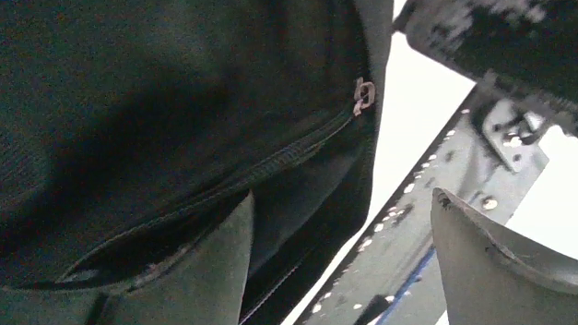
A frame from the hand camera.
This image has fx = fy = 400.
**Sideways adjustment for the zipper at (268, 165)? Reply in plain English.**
Maybe 0.025 meters to the left.

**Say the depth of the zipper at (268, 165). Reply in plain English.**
Around 0.133 meters.

